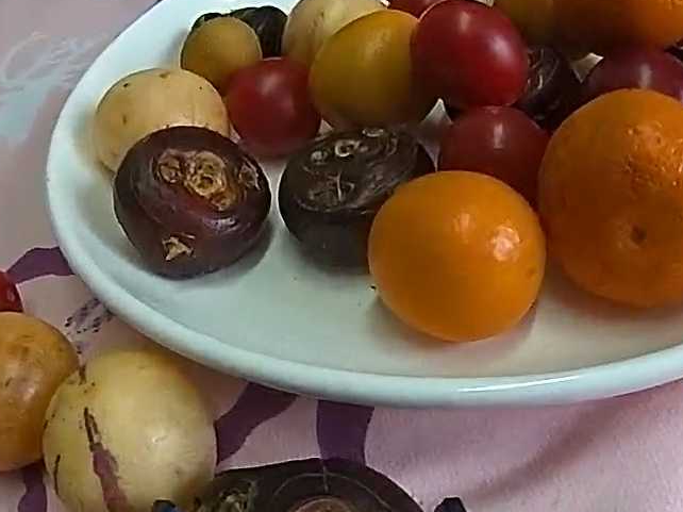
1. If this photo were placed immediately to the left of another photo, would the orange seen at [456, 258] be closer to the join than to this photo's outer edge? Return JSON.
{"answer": "yes"}
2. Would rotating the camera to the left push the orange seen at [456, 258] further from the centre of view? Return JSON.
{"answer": "yes"}
